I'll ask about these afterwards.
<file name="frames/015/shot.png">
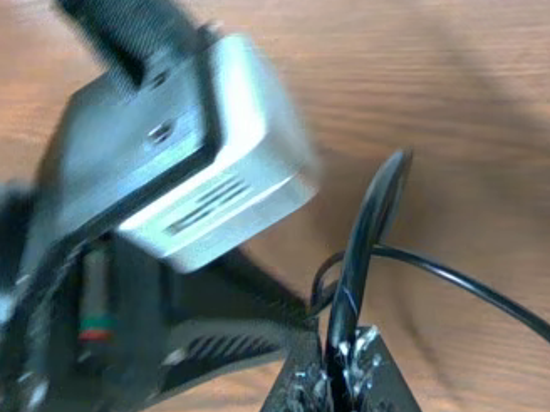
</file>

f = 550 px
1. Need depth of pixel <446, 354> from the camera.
about 30.9cm
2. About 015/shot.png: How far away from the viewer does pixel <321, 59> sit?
about 47.8cm
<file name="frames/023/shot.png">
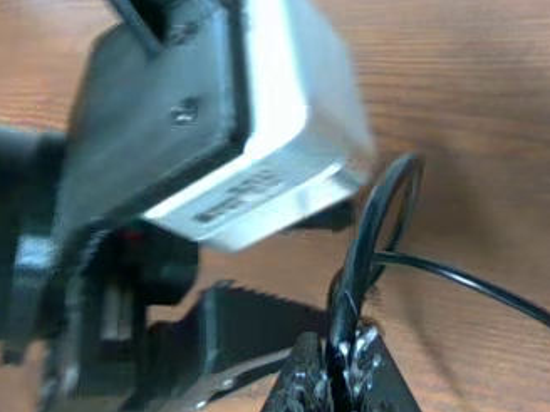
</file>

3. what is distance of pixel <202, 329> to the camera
about 13.6cm
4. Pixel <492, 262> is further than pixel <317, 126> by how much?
about 22.5cm
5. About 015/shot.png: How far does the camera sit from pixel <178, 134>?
about 11.0cm
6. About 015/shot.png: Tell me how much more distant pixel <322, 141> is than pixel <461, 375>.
about 12.9cm
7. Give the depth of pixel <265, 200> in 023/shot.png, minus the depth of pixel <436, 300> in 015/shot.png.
-21.2cm
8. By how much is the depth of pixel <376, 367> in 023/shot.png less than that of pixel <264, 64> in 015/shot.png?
4.8cm
